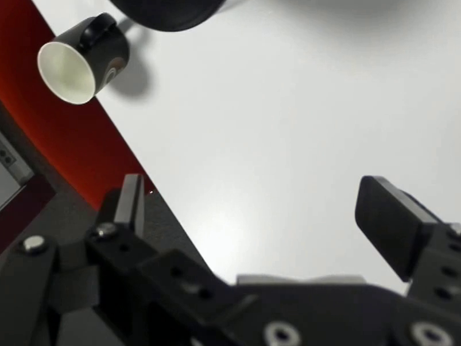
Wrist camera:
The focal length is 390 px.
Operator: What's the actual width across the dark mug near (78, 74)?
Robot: 8.2 centimeters
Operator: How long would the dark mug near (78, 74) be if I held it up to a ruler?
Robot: 12.6 centimeters
